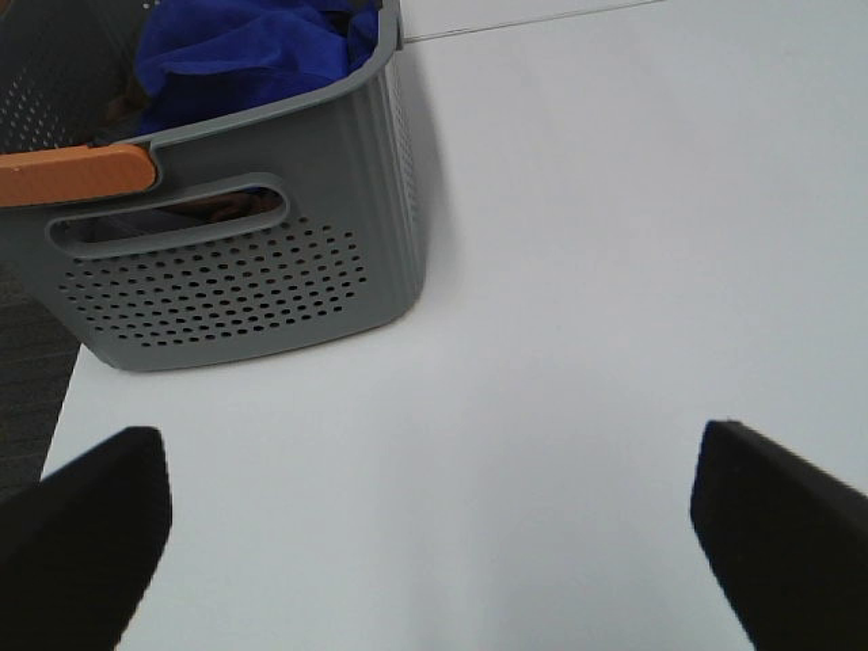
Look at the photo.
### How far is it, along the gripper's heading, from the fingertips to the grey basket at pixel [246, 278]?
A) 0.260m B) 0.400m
A)

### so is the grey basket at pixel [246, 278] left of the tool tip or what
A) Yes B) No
A)

